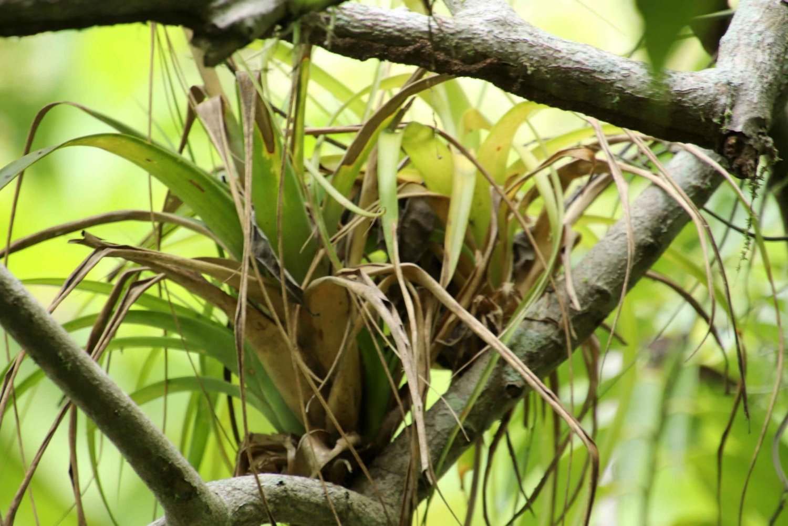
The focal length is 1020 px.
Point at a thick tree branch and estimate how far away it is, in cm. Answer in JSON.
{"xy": [531, 67], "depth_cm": 84.4}
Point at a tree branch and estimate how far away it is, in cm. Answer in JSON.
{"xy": [551, 335], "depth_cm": 114.5}
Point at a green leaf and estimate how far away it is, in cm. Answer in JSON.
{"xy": [214, 349], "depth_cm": 114.3}
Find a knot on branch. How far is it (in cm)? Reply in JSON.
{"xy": [745, 153], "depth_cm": 87.2}
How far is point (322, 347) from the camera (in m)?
1.089
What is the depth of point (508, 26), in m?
0.850
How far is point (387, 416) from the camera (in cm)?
114.0
